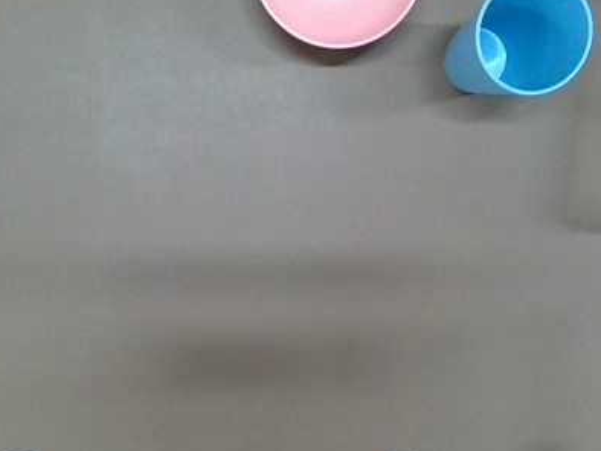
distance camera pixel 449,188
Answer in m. 0.542
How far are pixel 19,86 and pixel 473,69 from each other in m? 0.373
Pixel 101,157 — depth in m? 0.507
